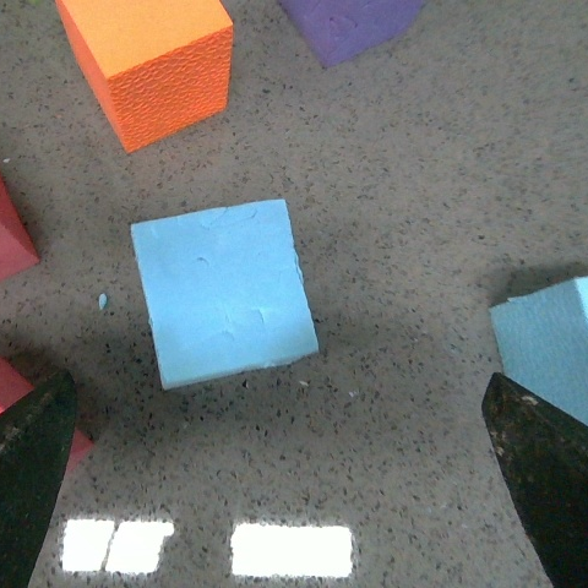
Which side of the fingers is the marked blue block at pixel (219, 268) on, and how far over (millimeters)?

left 14mm

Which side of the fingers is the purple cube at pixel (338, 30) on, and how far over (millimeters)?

right 46mm

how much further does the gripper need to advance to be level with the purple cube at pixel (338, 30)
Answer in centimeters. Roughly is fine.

21cm

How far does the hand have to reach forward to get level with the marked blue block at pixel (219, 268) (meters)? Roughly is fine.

0.08m

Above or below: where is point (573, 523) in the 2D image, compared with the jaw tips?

below

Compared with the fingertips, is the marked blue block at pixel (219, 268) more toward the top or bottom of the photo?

top

